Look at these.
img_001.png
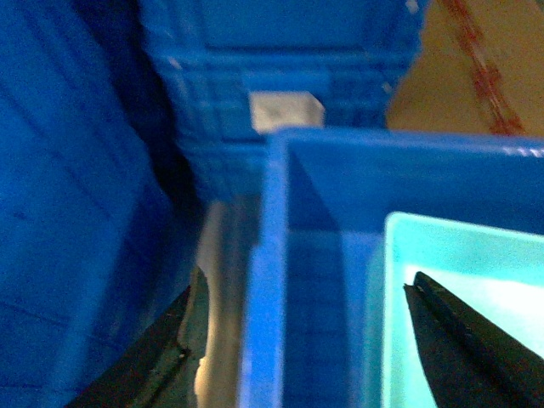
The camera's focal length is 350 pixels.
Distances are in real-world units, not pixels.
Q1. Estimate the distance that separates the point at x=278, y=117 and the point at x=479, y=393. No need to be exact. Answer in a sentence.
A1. The straight-line distance between the point at x=278, y=117 and the point at x=479, y=393 is 43 centimeters.

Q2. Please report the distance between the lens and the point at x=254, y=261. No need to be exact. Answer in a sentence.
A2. The camera's distance to the point at x=254, y=261 comes out to 24 centimeters.

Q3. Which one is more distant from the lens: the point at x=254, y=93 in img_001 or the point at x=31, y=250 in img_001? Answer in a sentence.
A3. Of the point at x=254, y=93 in img_001 and the point at x=31, y=250 in img_001, the more remote from the camera is the point at x=254, y=93 in img_001.

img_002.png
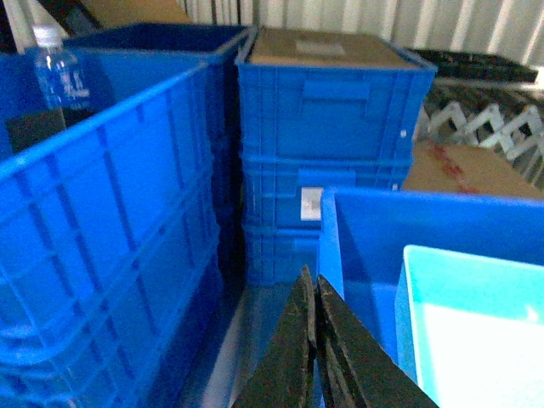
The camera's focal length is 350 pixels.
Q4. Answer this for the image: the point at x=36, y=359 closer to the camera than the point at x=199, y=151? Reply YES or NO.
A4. YES

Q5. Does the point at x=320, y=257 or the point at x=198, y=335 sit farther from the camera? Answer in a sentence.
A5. Of the point at x=320, y=257 and the point at x=198, y=335, the camera is farther from the point at x=198, y=335.

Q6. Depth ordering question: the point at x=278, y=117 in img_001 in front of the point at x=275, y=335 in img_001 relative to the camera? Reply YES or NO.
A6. NO

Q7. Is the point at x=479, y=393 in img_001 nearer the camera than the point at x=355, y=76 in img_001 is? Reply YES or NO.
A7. YES

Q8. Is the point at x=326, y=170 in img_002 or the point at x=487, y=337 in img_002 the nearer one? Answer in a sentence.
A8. Comparing how far the point at x=326, y=170 in img_002 and the point at x=487, y=337 in img_002 are from the camera, the nearer is the point at x=487, y=337 in img_002.

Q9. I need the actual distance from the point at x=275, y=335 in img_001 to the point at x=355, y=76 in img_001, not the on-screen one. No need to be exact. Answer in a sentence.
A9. The Euclidean distance from the point at x=275, y=335 in img_001 to the point at x=355, y=76 in img_001 measures 32 centimeters.

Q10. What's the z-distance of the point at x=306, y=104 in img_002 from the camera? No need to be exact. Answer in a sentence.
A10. From where the picture was taken, the point at x=306, y=104 in img_002 is about 55 centimeters away.

